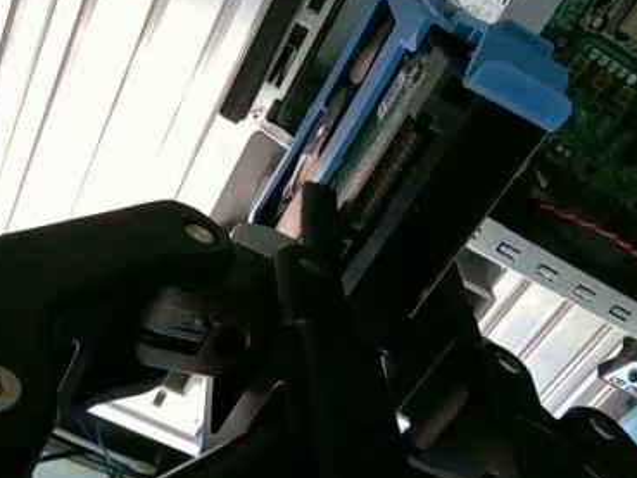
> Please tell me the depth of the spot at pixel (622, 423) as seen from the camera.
20.4 in.
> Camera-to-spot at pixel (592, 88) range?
17.0 in.
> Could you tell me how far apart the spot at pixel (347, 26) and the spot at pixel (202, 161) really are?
8.5 in.
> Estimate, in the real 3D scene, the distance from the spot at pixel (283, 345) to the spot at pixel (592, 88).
15.5 in.
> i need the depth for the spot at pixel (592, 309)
12.8 in.
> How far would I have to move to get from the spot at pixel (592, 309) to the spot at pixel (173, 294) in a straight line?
10.6 in.
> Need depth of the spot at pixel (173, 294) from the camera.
4.0 in.
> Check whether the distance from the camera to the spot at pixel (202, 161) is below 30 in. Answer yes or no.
Yes.
